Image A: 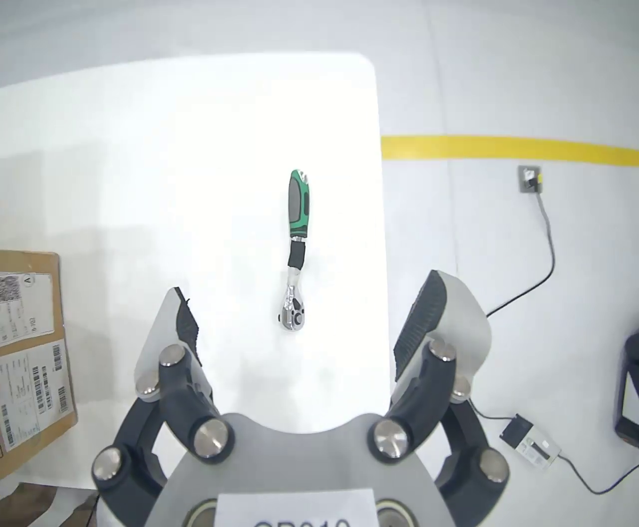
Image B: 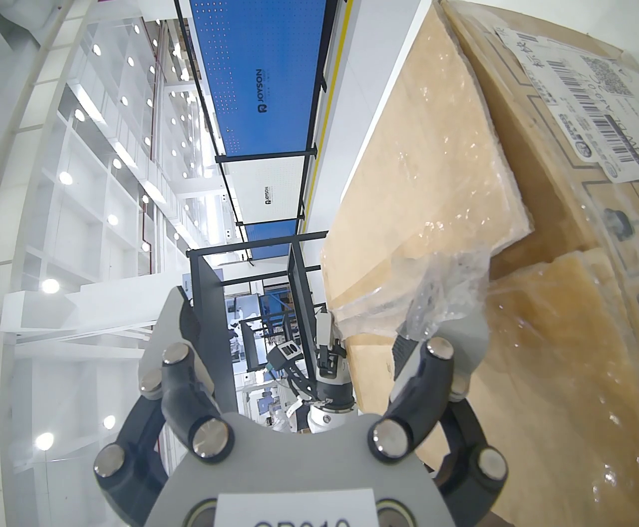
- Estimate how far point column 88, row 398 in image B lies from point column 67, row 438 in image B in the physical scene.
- ~21.2 inches
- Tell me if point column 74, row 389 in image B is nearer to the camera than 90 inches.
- No
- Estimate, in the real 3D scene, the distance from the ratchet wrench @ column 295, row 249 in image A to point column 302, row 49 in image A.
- ~44.1 inches
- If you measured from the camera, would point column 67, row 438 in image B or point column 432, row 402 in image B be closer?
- Point column 432, row 402 in image B
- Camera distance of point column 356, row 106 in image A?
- ~12.7 inches
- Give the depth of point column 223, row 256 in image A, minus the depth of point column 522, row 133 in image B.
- 9.1 inches
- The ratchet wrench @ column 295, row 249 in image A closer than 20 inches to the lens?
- Yes
